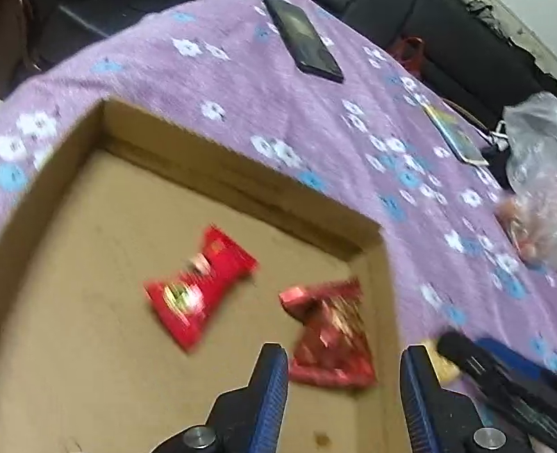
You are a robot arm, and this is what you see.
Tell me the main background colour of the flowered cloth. The flowered cloth is mainly purple.
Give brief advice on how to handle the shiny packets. Grip gently to avoid crushing them
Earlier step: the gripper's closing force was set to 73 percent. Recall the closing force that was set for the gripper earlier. The gripper's closing force was set to 73 percent.
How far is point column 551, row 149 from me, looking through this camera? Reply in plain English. Close to 20.8 inches.
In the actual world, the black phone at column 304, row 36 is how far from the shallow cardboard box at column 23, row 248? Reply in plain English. ~17.7 inches
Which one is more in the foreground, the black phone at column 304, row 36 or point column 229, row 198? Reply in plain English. Point column 229, row 198 sits closer.
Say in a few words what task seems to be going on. Picking or placing small wrapped items
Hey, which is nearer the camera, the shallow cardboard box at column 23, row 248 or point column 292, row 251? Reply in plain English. The shallow cardboard box at column 23, row 248 is nearer the lens.
